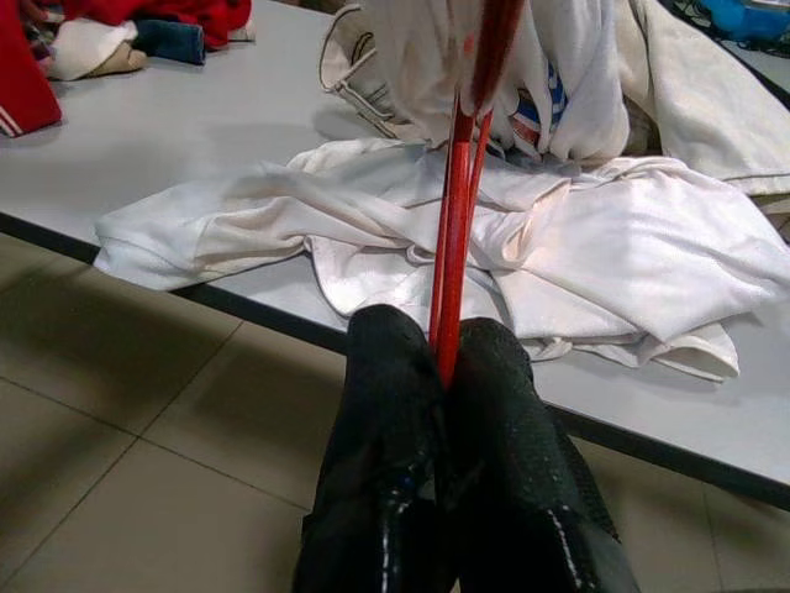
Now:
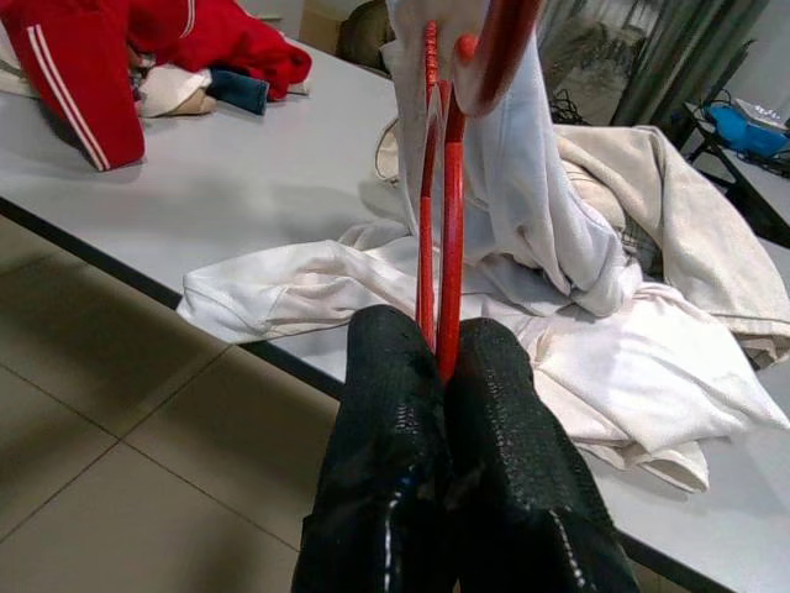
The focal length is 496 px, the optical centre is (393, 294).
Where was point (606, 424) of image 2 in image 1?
[609, 317]
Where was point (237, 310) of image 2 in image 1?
[160, 251]
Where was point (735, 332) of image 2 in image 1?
[752, 195]
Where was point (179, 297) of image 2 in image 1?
[97, 249]
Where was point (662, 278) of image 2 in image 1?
[659, 151]
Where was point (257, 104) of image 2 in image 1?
[193, 53]
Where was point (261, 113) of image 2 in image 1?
[200, 63]
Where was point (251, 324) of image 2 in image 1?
[178, 264]
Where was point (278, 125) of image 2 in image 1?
[221, 73]
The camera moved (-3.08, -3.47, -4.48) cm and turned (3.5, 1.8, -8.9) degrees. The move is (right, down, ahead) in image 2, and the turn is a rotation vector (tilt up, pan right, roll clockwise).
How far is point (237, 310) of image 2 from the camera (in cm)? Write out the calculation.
Match in image 1: (160, 251)
Lens distortion: small
Corrected for the turn = (160, 251) rotated by (-3.5, -1.8, 8.9) degrees = (149, 244)
Disparity in x = 149 − 237 = -88 px
Pixels from centre = 149 − 393 = -244 px
Depth = (focal length × move right − pixels from centre × move ahead) ÷ disparity = (496 × (-3.08) − (-244) × (-4.48)) ÷ (-88) = (-1527.68 − 1093.12) ÷ (-88) = -2620.8 ÷ (-88) = 29.8 cm
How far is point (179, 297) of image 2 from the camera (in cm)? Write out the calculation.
Match in image 1: (97, 249)
Lens distortion: small
Corrected for the turn = (97, 249) rotated by (-3.5, -1.8, 8.9) degrees = (86, 232)
Disparity in x = 86 − 179 = -93 px
Pixels from centre = 86 − 393 = -307 px
Depth = (focal length × move right − pixels from centre × move ahead) ÷ disparity = (496 × (-3.08) − (-307) × (-4.48)) ÷ (-93) = (-1527.68 − 1375.36) ÷ (-93) = -2903.04 ÷ (-93) = 31.2 cm
